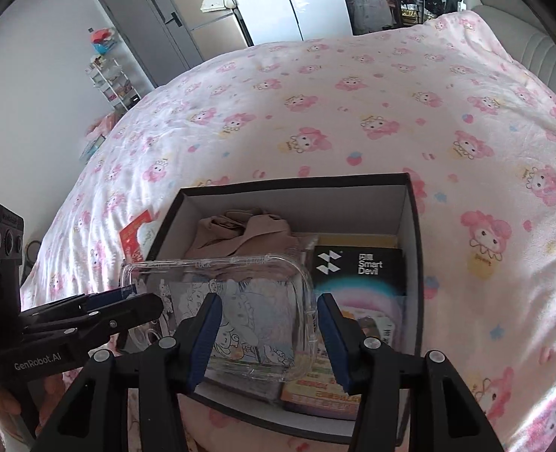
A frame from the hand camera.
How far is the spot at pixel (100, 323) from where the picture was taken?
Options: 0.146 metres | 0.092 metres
0.092 metres
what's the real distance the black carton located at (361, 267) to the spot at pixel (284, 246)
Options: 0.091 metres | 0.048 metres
0.091 metres
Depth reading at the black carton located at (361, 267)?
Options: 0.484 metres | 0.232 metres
0.232 metres
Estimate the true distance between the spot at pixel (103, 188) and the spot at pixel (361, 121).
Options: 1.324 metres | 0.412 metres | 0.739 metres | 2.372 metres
0.739 metres
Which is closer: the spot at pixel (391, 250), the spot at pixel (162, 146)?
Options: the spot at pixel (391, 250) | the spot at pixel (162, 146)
the spot at pixel (391, 250)
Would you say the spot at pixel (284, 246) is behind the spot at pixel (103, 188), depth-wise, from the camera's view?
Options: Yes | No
No
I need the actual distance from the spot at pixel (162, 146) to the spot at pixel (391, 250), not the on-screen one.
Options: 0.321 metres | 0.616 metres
0.616 metres
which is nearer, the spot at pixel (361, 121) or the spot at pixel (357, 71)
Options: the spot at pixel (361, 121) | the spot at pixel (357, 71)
the spot at pixel (361, 121)
